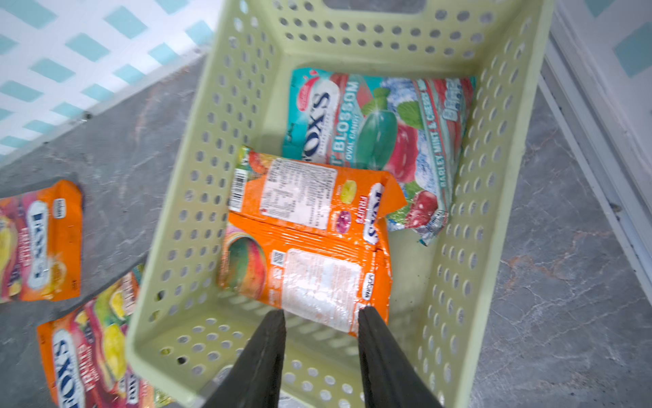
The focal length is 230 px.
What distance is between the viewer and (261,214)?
0.202 m

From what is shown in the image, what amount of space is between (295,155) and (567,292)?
245mm

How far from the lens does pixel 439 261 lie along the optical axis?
180mm

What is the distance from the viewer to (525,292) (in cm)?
18.1

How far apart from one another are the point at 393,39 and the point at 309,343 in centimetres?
26.1

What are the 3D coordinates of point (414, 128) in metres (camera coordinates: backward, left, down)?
(-0.186, -0.076, -0.053)

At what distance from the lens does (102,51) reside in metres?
0.291

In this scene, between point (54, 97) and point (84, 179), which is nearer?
point (84, 179)

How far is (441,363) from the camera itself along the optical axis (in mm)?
142

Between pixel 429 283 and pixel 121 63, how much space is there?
0.450m

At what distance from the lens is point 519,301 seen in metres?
0.181

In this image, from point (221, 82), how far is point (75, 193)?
279 millimetres

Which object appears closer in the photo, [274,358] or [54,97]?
[274,358]

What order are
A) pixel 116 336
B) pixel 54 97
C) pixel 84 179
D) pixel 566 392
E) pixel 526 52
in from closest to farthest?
pixel 526 52 < pixel 566 392 < pixel 116 336 < pixel 84 179 < pixel 54 97

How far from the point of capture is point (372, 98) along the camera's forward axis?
19.9cm

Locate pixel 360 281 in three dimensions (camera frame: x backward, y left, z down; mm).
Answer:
(-182, -31, 61)

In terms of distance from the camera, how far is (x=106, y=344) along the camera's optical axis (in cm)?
24.4
